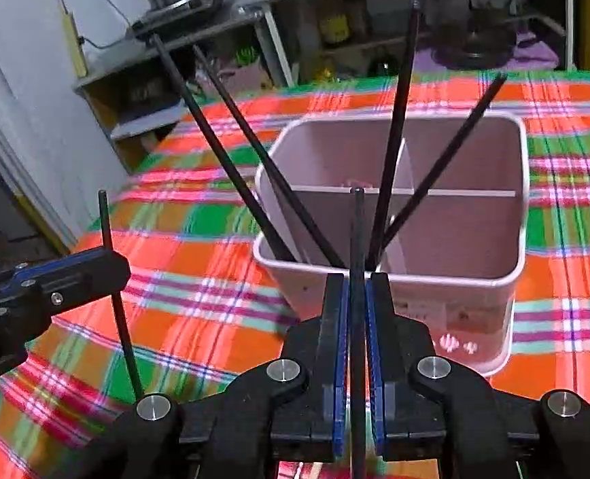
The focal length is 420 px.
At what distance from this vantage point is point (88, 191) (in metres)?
1.41

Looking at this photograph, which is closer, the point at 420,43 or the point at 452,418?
the point at 452,418

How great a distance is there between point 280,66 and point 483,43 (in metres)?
0.71

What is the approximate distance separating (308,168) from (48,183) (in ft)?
4.24

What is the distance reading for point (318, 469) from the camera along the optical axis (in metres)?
0.24

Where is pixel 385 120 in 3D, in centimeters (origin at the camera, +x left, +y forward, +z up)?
(-5.5, 24.3, 7.2)

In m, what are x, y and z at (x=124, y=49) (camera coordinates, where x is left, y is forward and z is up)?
(0.657, 1.350, 0.672)

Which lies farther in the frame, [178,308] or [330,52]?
[330,52]

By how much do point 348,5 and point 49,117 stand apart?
3.826 feet

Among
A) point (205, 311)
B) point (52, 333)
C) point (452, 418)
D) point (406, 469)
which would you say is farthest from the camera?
point (52, 333)

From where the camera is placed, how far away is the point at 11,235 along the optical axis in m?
1.78

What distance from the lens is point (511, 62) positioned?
1192 millimetres

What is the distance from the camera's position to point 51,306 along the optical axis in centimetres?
14.6

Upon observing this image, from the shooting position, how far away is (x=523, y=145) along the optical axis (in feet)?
0.61

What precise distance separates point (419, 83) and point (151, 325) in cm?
45.1

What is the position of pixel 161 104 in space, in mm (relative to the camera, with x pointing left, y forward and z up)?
(514, 1463, 487)

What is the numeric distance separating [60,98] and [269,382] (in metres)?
1.50

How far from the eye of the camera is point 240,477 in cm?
5.9

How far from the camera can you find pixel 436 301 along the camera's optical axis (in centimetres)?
20.4

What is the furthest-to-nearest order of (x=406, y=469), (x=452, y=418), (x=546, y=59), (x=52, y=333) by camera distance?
(x=546, y=59) > (x=52, y=333) > (x=406, y=469) > (x=452, y=418)

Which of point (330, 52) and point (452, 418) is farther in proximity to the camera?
point (330, 52)

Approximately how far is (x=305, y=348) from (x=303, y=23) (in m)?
1.59

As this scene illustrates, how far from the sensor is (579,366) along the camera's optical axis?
22.2 cm
